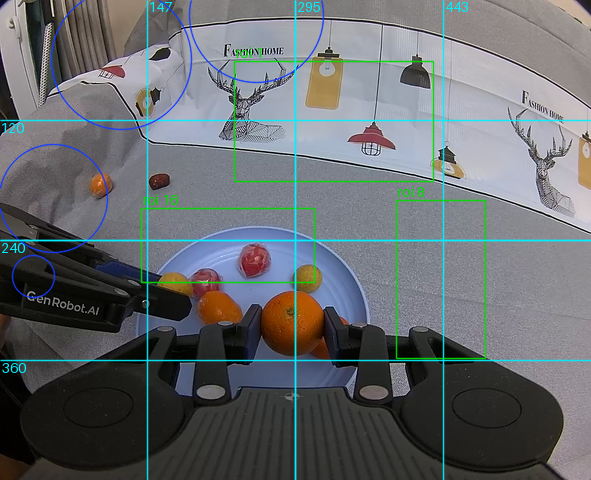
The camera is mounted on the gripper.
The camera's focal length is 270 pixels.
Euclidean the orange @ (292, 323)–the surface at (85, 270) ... 4.1 inches.
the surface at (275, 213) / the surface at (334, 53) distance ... 13.6 inches.
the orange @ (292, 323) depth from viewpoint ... 5.0 inches.
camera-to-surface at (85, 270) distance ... 4.0 inches.
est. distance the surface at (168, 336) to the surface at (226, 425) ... 1.9 inches.
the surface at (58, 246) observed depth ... 5.1 inches.
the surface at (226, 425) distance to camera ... 1.8 inches.
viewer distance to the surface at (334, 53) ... 16.5 inches.
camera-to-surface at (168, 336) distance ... 3.3 inches.
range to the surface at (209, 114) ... 19.9 inches.
